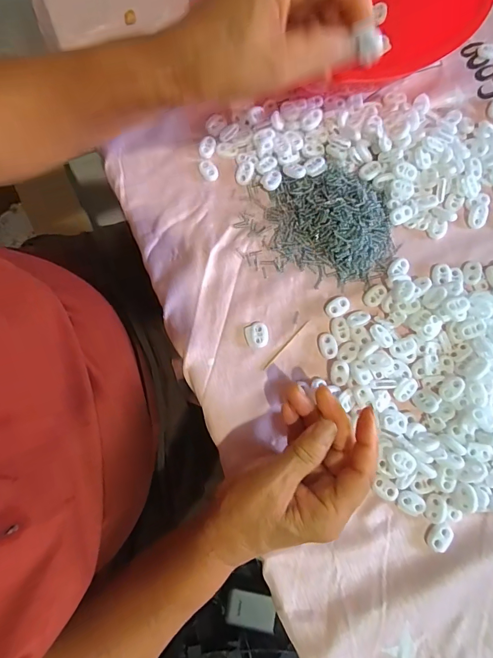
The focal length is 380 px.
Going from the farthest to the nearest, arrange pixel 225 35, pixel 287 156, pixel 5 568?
pixel 287 156 > pixel 225 35 > pixel 5 568

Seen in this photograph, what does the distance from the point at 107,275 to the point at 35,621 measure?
34.7 cm

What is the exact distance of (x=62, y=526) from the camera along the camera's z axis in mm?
238

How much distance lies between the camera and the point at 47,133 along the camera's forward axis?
0.286 m

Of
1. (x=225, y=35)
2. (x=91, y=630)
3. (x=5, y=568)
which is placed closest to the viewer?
(x=5, y=568)

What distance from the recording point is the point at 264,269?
0.355 m

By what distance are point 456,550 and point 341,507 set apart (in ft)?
0.413

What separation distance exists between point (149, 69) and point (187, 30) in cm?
3.2

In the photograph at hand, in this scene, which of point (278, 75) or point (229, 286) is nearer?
point (278, 75)

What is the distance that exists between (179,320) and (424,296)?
0.216 m

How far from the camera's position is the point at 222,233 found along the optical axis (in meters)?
0.362

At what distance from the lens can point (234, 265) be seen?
355mm

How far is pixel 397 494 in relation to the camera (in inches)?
12.10

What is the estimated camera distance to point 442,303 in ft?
1.072

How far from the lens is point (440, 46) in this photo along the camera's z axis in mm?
312

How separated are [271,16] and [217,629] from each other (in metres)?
0.720

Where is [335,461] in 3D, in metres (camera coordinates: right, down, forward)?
(0.064, 0.094, 0.275)

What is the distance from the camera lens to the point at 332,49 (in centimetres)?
24.6

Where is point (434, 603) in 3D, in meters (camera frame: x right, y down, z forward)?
(0.143, 0.209, 0.293)

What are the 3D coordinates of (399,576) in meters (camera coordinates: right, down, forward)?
(0.119, 0.192, 0.299)

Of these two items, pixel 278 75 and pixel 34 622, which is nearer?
pixel 34 622

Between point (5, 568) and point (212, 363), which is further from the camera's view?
point (212, 363)

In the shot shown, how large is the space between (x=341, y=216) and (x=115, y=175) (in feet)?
0.727
